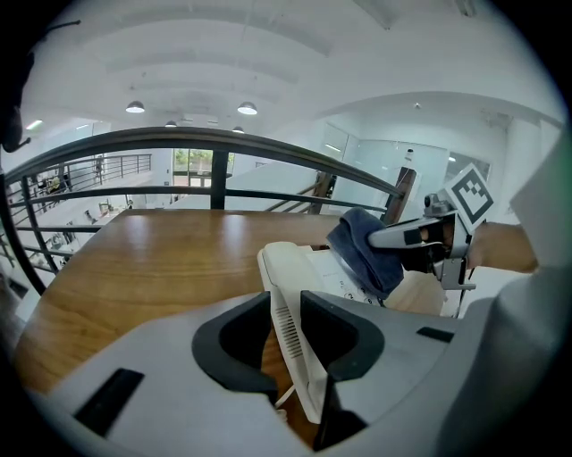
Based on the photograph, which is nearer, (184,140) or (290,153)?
(184,140)

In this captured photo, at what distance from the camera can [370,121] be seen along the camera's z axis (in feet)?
11.387

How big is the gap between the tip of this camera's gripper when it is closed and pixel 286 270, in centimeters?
3.6

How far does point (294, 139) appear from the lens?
4.199 m

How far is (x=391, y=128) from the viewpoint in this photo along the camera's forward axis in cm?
302.8

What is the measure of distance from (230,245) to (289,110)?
5.136 metres

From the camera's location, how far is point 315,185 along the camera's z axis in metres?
2.663

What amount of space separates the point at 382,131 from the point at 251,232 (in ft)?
18.022

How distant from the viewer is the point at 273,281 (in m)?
0.137

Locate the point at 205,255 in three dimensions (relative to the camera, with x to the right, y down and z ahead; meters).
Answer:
(-0.180, 0.060, 0.264)

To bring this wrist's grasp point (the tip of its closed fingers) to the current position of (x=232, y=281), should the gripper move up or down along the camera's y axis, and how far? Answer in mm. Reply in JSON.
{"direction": "down", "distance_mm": 44}

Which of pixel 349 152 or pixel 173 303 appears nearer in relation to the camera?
pixel 173 303

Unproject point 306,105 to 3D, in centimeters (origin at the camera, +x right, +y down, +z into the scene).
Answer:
(56.1, -378.2, 328.0)

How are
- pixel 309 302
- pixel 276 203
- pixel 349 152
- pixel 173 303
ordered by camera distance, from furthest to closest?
pixel 349 152 > pixel 276 203 > pixel 173 303 > pixel 309 302

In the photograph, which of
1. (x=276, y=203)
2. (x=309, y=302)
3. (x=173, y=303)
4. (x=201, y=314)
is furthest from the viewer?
(x=276, y=203)

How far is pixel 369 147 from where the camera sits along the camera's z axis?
4.056 meters

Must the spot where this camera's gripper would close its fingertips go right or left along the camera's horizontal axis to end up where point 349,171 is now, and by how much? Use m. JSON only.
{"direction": "right", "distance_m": 0.336}

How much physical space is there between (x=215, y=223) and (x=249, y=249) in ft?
0.527

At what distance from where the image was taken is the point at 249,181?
2062 millimetres

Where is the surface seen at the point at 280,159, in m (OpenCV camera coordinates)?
(-0.033, -0.298, 0.542)

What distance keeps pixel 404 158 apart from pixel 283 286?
202.85 inches

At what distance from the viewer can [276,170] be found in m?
2.219

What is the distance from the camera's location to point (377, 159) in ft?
12.688

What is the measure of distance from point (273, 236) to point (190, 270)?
23.7 cm

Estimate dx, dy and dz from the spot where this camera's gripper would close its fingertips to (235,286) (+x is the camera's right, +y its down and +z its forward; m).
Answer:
(-0.101, 0.050, 0.110)

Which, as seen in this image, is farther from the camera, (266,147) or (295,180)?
(295,180)

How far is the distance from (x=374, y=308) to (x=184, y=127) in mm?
655
